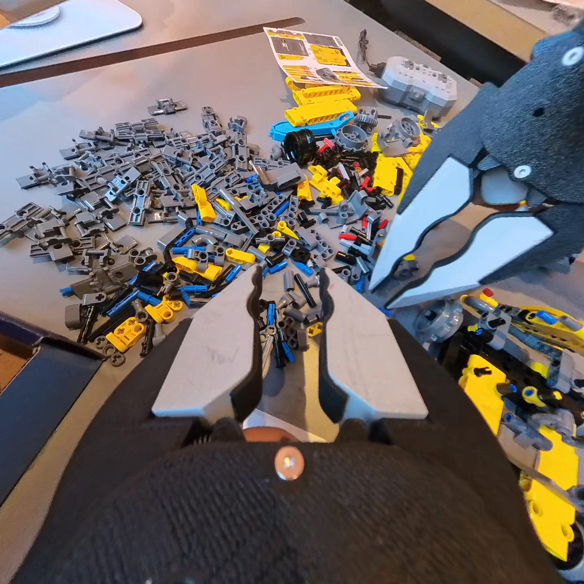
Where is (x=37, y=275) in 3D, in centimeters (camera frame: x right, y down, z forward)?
(-17.5, -1.1, 16.8)

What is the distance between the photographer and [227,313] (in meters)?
0.10

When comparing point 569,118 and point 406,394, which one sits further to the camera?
point 569,118

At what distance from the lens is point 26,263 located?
170 millimetres

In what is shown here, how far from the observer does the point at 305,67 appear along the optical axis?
1.130 ft

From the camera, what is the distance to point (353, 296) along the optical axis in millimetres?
105

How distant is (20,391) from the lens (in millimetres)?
103

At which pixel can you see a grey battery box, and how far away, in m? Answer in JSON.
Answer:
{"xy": [417, 82], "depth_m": 0.321}

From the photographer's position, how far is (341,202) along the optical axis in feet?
0.75

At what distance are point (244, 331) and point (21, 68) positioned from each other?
383 mm

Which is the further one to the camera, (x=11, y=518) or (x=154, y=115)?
(x=154, y=115)

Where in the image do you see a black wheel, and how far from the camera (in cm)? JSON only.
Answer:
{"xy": [298, 145], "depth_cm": 23.6}

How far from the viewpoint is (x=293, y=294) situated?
0.629 feet

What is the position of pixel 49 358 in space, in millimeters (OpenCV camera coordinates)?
(-110, 30, 111)

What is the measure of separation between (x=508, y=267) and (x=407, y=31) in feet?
1.99

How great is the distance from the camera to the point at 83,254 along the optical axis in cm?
16.8

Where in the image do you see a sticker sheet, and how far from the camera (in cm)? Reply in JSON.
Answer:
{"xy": [319, 57], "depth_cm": 36.9}

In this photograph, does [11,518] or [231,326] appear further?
[11,518]

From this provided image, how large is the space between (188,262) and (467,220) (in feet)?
0.97

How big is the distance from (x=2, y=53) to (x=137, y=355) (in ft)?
1.14

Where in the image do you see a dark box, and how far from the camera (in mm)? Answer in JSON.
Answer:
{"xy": [31, 395], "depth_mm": 110}
